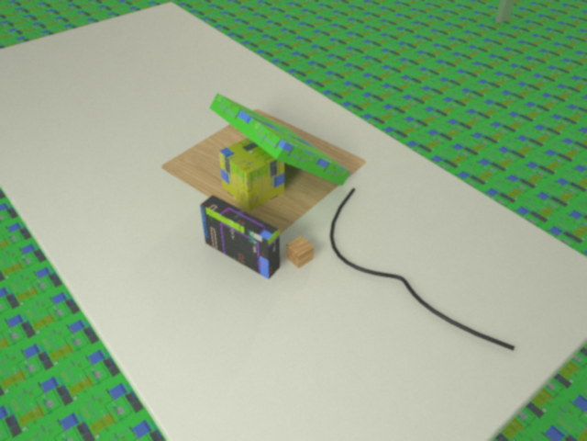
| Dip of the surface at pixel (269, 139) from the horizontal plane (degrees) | 48 degrees |
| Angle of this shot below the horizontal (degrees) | 44 degrees |
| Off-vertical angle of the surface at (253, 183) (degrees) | 0 degrees |
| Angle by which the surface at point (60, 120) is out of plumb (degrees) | 90 degrees |
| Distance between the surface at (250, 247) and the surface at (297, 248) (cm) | 6.8 centimeters |
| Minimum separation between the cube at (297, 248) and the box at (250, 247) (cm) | 1.9 centimeters |
